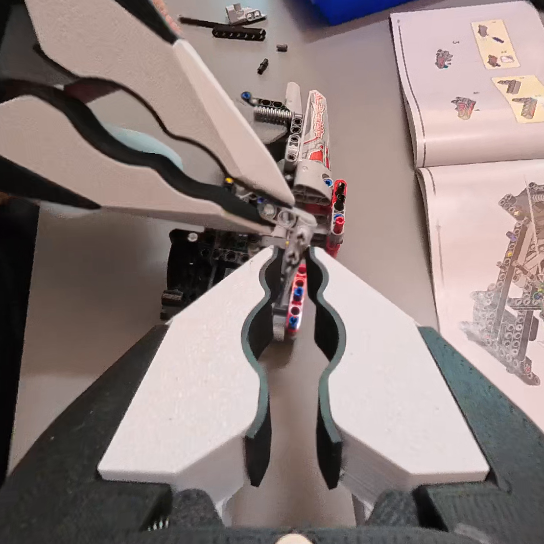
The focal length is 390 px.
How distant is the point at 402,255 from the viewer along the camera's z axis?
25.1cm

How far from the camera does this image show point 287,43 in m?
0.38

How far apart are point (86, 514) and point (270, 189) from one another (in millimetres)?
114

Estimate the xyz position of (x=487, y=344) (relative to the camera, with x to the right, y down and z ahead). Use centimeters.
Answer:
(12.3, 4.1, 21.3)

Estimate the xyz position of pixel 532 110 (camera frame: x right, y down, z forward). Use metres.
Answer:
(0.184, -0.113, 0.270)

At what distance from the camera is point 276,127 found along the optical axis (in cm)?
26.3

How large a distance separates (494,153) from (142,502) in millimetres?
299

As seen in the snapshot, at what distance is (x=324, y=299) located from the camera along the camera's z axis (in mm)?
102

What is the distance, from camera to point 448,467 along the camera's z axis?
0.202 feet

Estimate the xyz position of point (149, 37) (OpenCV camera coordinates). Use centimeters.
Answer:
(-3.6, -7.0, 12.4)

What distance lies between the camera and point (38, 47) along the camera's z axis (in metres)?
0.13

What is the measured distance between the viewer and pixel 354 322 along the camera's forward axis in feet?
0.31

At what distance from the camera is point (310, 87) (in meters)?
0.35

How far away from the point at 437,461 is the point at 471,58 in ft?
1.21

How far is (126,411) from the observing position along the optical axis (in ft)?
0.24
